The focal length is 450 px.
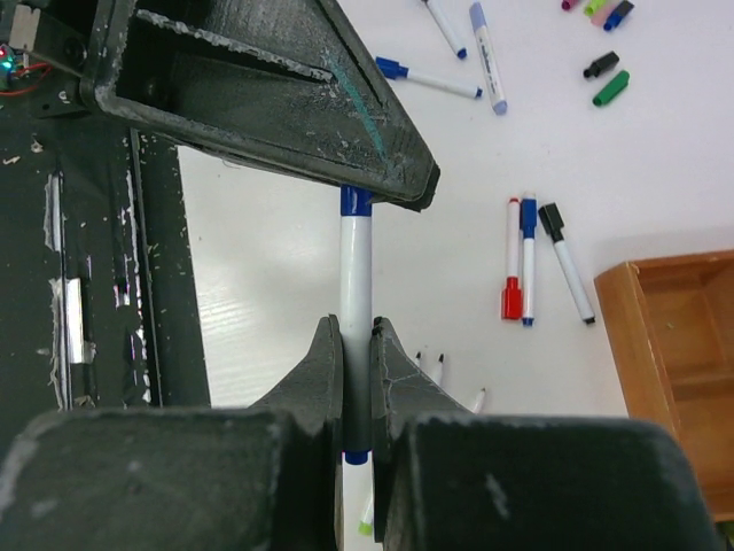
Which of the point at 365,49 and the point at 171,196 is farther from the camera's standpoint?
the point at 171,196

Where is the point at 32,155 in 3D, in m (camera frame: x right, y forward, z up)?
(-0.295, 0.391, 0.107)

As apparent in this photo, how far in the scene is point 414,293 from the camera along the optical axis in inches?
14.34

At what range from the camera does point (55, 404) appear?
335 millimetres

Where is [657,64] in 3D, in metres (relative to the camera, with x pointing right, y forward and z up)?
(0.281, 0.427, 0.205)

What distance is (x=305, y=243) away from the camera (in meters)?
0.38

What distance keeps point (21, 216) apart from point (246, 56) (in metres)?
0.38

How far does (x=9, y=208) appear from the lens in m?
0.38

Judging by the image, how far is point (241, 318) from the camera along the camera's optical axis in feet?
1.18

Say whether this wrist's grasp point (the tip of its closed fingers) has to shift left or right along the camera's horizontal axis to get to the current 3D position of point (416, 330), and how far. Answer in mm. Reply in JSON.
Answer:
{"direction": "right", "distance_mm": 42}

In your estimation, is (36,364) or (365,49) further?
(36,364)

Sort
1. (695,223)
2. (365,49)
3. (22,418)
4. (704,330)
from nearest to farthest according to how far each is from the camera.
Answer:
(365,49), (22,418), (704,330), (695,223)

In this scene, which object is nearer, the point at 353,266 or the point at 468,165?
the point at 353,266

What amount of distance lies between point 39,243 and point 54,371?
109mm

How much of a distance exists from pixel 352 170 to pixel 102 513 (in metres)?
0.09

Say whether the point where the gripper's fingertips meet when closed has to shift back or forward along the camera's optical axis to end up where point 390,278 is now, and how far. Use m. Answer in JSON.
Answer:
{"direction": "forward", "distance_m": 0.218}

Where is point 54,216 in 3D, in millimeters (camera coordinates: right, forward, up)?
(-265, 376, 51)

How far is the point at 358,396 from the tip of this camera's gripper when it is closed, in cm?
4.6

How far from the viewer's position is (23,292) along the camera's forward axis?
358 millimetres

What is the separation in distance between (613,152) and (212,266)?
0.37 m

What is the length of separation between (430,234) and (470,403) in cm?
14.0

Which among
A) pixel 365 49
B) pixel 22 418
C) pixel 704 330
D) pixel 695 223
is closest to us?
pixel 365 49

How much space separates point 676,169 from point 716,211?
0.162 ft

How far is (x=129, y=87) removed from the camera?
10.5cm

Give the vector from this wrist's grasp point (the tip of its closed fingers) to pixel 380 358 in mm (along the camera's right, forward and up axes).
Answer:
(5, -43, -3)

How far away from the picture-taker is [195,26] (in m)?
0.11

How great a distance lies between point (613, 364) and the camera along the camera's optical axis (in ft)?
1.15
